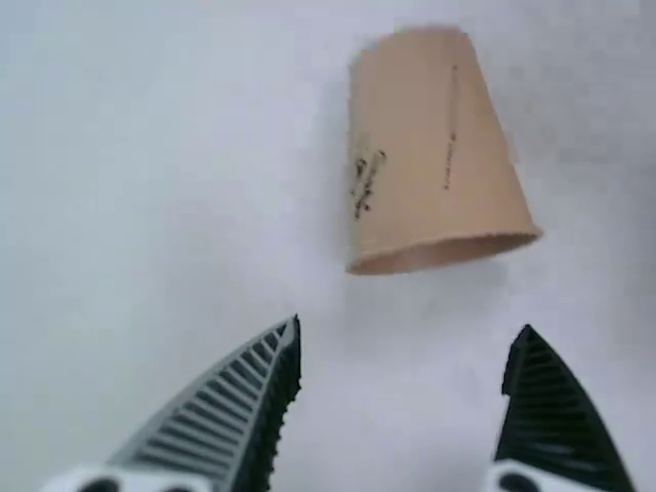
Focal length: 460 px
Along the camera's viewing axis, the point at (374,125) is 16.8 centimetres out.
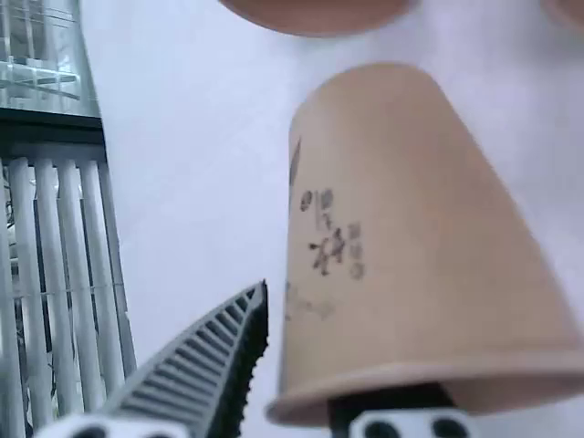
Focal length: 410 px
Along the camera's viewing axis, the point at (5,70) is 45.8 centimetres out.
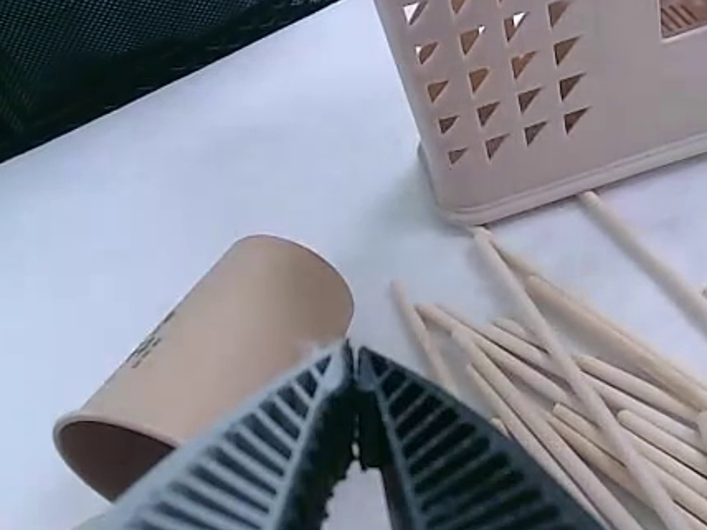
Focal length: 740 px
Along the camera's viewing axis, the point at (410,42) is 24.5 centimetres out.
